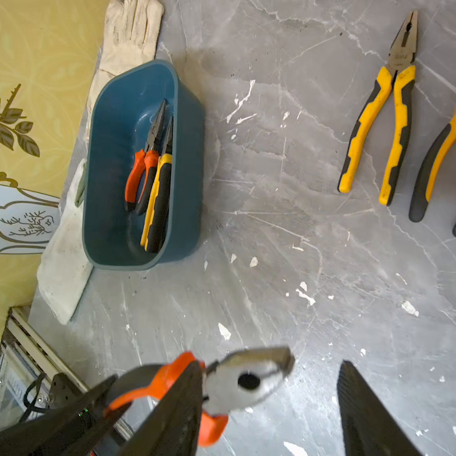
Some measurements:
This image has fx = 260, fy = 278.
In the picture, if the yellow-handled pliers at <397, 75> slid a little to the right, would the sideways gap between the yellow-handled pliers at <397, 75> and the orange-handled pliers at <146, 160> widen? yes
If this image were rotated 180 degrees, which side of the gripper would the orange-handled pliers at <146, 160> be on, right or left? right
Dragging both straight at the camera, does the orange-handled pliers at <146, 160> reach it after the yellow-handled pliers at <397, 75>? yes
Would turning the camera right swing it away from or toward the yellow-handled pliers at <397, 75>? toward
